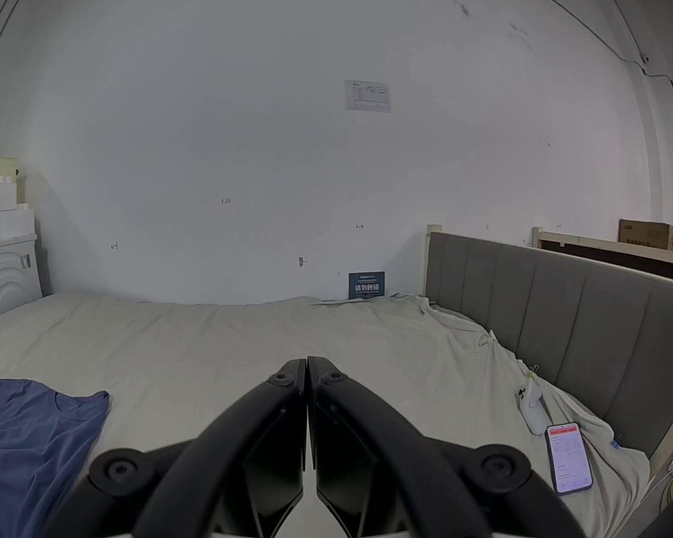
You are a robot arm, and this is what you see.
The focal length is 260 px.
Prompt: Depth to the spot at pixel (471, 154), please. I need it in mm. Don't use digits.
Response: One thousand two hundred twelve millimetres.

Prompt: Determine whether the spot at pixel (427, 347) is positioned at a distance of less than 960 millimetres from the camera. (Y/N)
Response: Y.

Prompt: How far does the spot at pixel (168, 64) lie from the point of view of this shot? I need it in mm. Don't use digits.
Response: Eight hundred seventy-three millimetres.

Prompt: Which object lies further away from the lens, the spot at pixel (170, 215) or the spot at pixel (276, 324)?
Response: The spot at pixel (170, 215).

